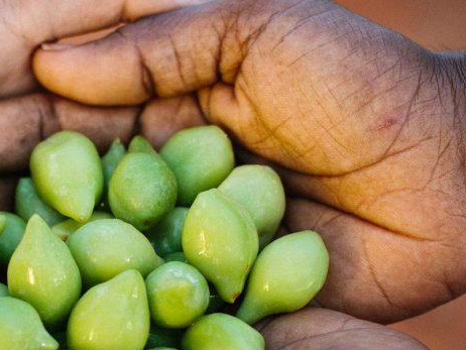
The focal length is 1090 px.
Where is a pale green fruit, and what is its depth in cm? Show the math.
Pixel: (220, 241)
Edges: (208, 190), (234, 300)
Span in the image = sqrt((234 - 208)^2 + (300 - 190)^2) = 113 px
Physical span ≈ 3.0 cm
Distance from the camera = focal length * physical span / span in the image = 1090 * 3.0 / 113 = 28.9 cm
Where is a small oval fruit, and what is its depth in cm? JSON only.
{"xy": [0, 338], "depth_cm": 26.6}
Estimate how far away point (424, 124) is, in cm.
31.4
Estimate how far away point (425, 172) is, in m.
0.313
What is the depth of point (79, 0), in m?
0.354
